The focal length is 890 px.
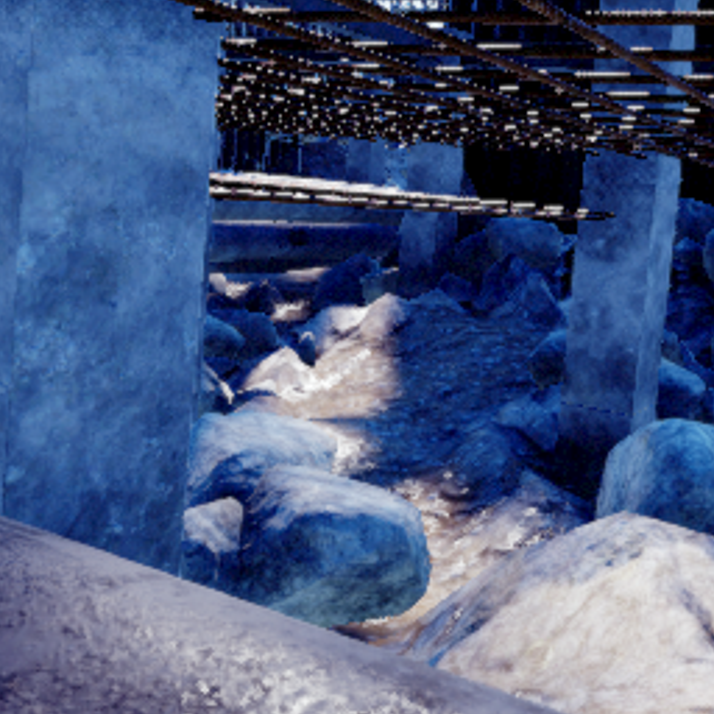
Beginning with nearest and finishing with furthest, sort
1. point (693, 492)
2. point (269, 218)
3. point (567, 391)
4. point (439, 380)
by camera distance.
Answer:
point (693, 492), point (567, 391), point (439, 380), point (269, 218)

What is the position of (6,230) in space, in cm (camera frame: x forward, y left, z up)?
(248, 84, 34)

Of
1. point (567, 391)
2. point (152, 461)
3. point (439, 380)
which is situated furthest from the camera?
point (439, 380)

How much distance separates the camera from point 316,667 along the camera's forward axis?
0.76m

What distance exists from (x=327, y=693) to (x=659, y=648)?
8.43 ft

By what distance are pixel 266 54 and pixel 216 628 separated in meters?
2.60

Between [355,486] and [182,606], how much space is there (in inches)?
182

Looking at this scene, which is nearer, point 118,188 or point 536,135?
point 118,188

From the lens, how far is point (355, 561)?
4773 millimetres

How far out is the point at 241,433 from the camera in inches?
234

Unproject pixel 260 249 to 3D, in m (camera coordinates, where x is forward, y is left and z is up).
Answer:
(14.34, 1.36, 1.71)

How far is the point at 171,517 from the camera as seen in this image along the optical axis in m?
3.06

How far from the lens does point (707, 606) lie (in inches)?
118

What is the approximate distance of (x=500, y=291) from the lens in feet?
41.9

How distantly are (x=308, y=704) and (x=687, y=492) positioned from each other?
161 inches

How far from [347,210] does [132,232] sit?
12.3 meters

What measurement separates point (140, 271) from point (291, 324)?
11.5 m

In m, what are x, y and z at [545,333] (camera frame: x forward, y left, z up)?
(10.79, -2.34, 0.30)

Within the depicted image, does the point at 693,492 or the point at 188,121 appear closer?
the point at 188,121

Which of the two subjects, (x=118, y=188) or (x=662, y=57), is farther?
(x=118, y=188)

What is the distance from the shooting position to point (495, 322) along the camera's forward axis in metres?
11.4

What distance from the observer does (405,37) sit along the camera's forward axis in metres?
12.3

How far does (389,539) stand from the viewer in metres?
4.85
